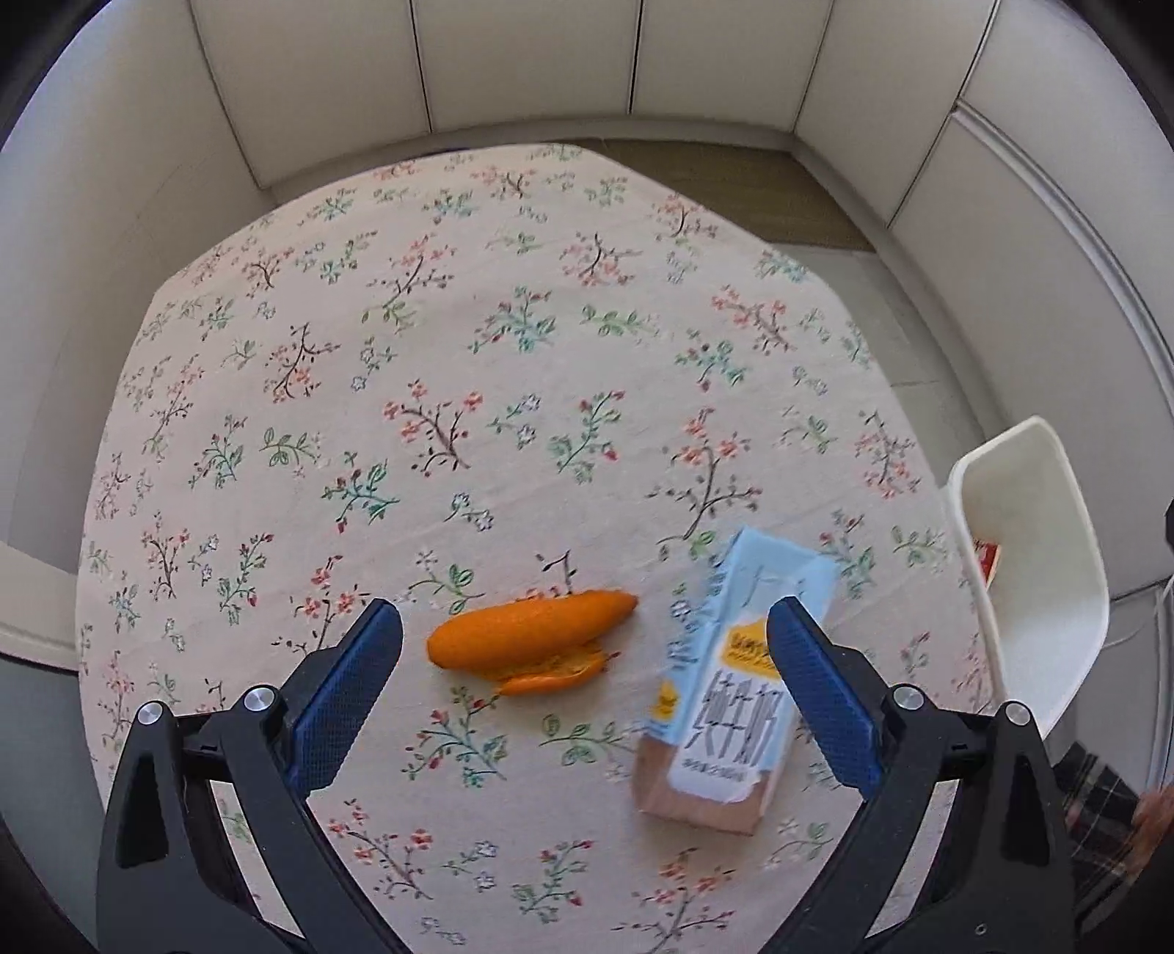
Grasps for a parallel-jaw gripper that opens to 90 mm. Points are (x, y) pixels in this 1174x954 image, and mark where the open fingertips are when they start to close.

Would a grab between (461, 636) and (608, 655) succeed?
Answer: No

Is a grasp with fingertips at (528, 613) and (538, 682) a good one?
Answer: No

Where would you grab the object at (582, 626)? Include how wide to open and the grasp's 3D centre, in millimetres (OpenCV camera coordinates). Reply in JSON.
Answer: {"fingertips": [[525, 578], [547, 716]], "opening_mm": 59, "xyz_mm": [-21, 69, 178]}

